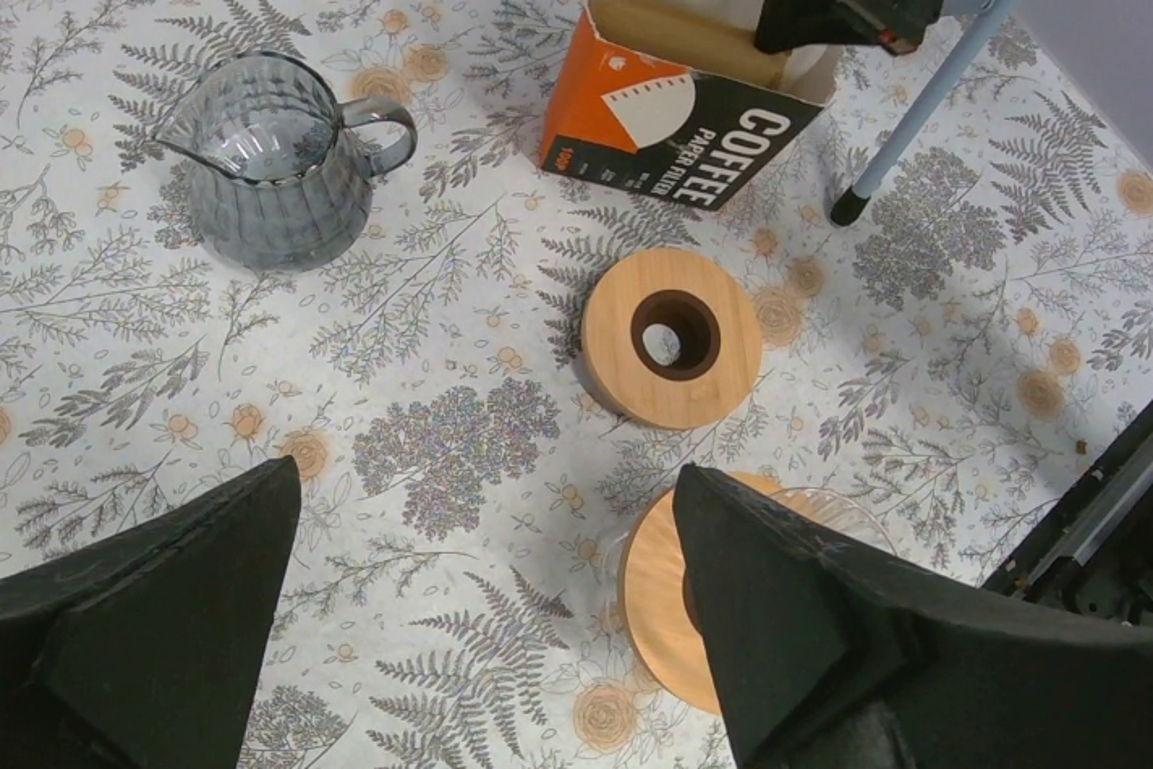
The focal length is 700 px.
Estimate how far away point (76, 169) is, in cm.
42.7
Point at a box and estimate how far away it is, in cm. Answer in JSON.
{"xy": [667, 130], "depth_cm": 41.6}
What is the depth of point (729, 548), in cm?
11.8
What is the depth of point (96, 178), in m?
0.427
